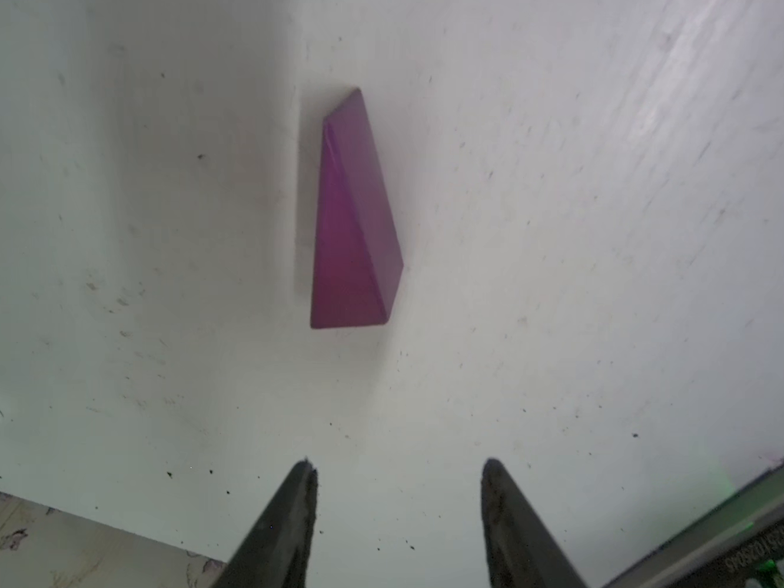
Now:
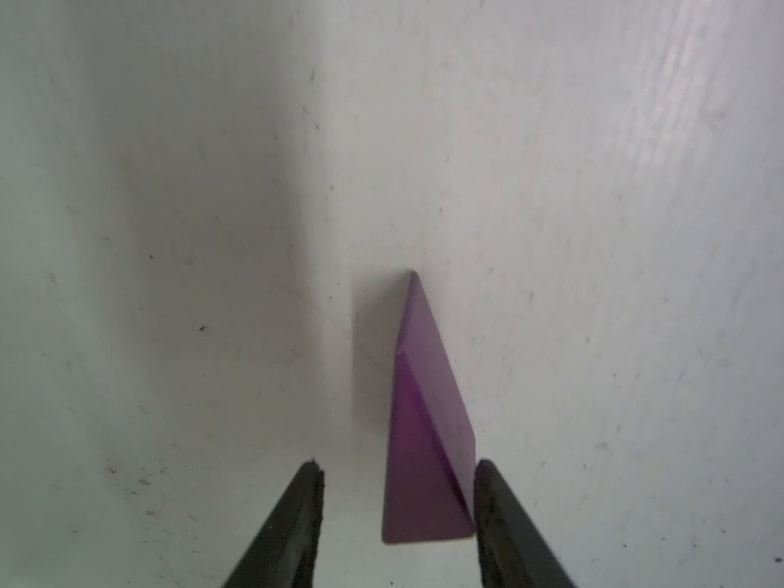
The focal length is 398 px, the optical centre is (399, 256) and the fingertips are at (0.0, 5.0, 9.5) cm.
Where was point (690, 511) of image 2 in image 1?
[579, 386]
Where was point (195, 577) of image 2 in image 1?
[156, 400]
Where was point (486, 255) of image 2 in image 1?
[461, 129]
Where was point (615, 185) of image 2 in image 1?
[577, 84]
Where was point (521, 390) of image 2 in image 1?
[467, 259]
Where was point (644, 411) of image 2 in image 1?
[560, 294]
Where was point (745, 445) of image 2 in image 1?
[630, 334]
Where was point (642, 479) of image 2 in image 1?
[548, 354]
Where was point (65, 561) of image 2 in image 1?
[33, 372]
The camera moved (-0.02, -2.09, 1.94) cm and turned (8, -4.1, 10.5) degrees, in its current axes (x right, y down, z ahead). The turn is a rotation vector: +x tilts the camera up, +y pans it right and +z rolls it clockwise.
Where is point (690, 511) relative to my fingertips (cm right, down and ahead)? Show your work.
Same point in image 1: (579, 386)
Lens distortion: small
With the camera's turn undone = (579, 386) rotated by (-8, 4.1, -10.5) degrees = (654, 415)
Disparity in y = 415 - 511 = -96 px
Pixels from centre = 415 - 256 = 159 px
Depth = (focal length · move down - pixels from centre · move ahead) / disparity = (398 · (-2.09) - 159 · 1.94) / (-96) = (-831.82 - 308.46) / (-96) = -1140.28 / (-96) = 11.9 cm
Right of the camera ≈ 8.7 cm
Down from the camera ≈ 7.2 cm
Offset = (right, down, depth) - fingertips = (8.7, 7.2, 11.9) - (0.0, 5.0, 9.5) = (8.7, 2.2, 2.4) cm
Would closing now pinch that exact spot? no
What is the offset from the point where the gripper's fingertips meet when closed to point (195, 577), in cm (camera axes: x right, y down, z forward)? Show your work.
Same point in image 1: (156, 400)
Lens distortion: small, but non-square pixels can throw off triangulation
Depth by eye ≈ 19.7 cm
Right of the camera ≈ -10.2 cm
Down from the camera ≈ 14.9 cm
Offset = (right, down, depth) - fingertips = (-10.2, 14.9, 19.7) - (0.0, 5.0, 9.5) = (-10.2, 9.9, 10.2) cm
Would closing now pinch that exact spot? no
